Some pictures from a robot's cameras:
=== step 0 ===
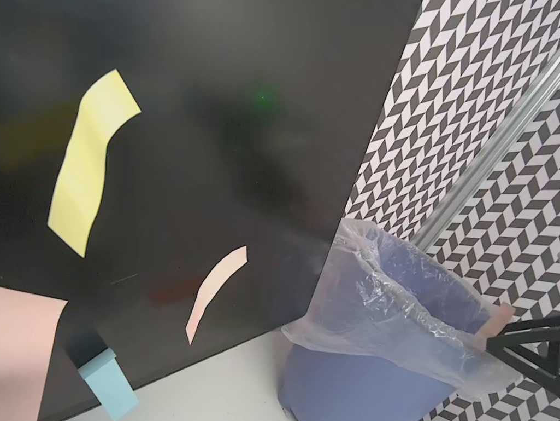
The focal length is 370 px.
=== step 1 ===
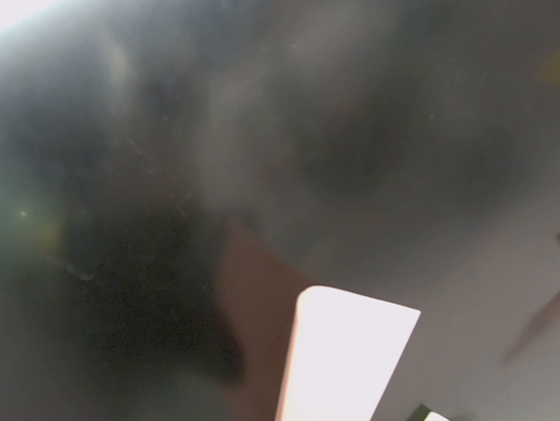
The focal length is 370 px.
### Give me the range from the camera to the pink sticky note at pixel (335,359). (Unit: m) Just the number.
0.107

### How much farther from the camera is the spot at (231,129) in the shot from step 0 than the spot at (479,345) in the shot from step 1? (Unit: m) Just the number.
0.092

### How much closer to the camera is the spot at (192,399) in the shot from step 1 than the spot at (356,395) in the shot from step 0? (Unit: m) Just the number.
0.376

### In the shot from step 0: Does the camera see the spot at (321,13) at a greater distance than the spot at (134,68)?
yes

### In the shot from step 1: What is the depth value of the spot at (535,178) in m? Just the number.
0.112

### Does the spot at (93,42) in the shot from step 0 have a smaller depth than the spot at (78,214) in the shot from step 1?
no

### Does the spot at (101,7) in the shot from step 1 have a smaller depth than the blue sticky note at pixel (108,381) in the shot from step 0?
yes

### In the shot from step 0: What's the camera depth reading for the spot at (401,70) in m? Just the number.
0.549

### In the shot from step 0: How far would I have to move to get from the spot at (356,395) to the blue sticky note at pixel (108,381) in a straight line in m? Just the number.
0.356

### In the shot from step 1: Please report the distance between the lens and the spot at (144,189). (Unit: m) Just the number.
0.076

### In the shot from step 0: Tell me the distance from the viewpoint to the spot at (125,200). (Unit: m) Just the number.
0.177

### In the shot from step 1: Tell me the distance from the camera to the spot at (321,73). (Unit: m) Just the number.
0.082

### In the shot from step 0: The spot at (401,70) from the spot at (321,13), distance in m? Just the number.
0.351

